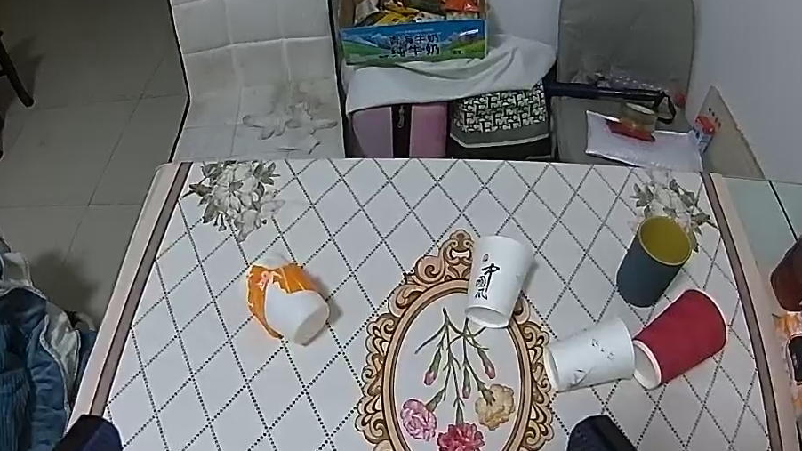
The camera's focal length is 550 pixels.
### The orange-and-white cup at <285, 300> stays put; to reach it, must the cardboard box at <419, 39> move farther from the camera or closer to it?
closer

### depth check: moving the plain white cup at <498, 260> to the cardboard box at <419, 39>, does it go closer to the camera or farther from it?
farther

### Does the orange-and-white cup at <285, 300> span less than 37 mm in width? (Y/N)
N

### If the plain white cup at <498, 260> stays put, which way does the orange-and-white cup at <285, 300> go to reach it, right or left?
right

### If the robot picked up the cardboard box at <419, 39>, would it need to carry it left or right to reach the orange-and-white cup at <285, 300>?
left

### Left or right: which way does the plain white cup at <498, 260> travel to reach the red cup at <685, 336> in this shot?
right

